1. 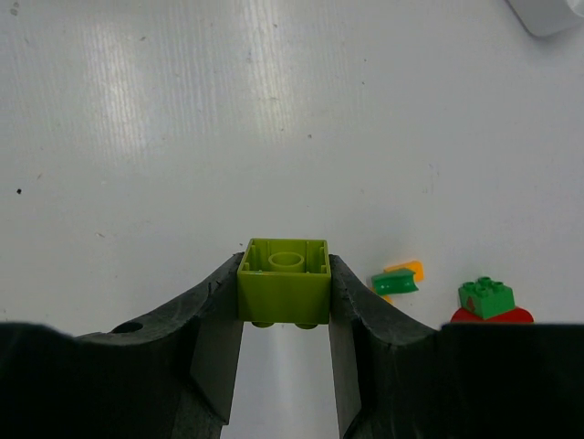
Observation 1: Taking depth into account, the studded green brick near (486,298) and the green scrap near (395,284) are 8.2 centimeters apart.
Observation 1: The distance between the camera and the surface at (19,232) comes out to 26.0 centimeters.
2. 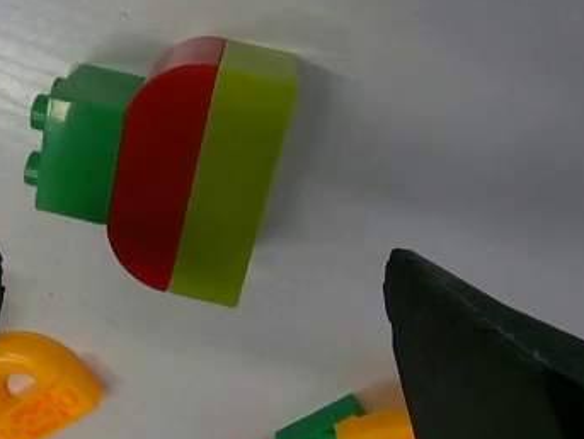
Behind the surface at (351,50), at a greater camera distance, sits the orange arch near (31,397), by 4.2 centimeters.
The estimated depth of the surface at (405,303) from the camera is 13.7 centimeters.
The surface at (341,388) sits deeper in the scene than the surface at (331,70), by 5.0 centimeters.
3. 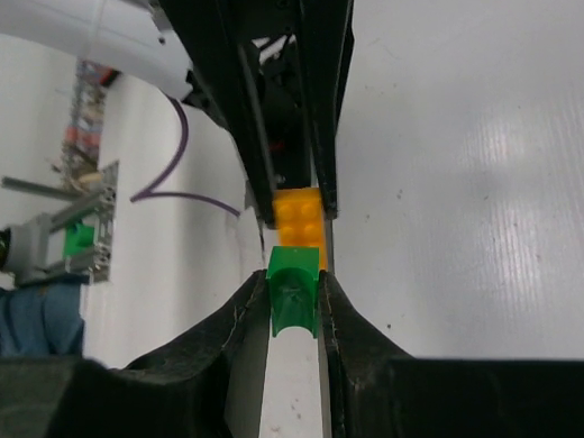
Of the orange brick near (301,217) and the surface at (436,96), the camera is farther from the surface at (436,96).
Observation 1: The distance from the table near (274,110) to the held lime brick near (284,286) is 19.5 centimeters.
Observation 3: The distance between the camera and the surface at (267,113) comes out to 52.0 centimeters.
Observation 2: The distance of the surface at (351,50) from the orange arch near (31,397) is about 15.5 centimeters.
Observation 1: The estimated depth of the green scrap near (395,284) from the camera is 29.4 centimeters.
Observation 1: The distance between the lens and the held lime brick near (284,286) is 11.9 centimeters.
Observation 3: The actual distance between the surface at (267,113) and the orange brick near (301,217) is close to 39.2 centimeters.
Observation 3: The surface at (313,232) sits 15.1 centimeters from the camera.
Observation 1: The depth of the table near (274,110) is 28.1 centimeters.
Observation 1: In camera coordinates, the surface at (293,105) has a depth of 28.3 centimeters.
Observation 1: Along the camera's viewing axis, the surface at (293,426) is 31.7 centimeters out.
